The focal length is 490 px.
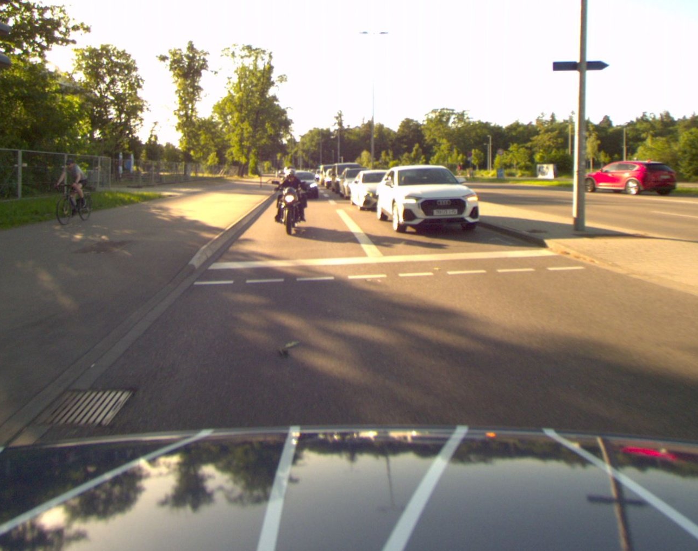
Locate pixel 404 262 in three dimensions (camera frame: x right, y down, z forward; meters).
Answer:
(0.87, -0.26, 8.60)

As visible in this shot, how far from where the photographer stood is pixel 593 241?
388 inches

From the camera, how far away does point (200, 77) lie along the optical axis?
235 feet

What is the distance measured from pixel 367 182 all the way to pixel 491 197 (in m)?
7.59

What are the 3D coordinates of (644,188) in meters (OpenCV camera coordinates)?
(13.27, -4.12, 23.79)

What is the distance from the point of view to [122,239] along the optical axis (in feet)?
33.9

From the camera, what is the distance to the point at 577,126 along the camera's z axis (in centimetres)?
986

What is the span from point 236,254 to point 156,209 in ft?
29.9

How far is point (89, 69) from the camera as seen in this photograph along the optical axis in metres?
57.4

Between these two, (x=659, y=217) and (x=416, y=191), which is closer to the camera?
(x=416, y=191)

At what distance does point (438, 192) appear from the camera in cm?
1117

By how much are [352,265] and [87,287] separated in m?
4.10

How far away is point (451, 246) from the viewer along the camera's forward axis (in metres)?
10.1

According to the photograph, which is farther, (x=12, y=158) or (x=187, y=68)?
(x=187, y=68)

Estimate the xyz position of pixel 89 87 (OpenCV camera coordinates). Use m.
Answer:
(-37.17, -26.38, 63.58)

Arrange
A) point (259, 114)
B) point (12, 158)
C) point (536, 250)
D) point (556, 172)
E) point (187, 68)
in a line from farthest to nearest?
point (259, 114), point (187, 68), point (556, 172), point (12, 158), point (536, 250)

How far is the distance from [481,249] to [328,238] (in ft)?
11.5

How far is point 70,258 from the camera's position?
27.1 ft

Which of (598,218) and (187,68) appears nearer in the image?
(598,218)

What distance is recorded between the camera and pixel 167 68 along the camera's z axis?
69.8 metres

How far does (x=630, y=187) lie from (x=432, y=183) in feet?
52.1

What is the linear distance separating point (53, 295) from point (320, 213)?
11.9 m

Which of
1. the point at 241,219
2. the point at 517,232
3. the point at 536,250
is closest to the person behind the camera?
the point at 536,250
